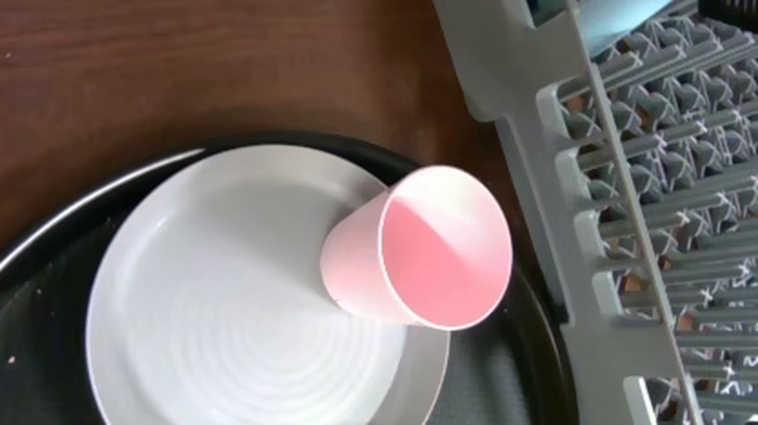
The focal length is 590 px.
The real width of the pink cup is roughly ten centimetres.
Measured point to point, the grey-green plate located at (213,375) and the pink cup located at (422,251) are twelve centimetres apart.
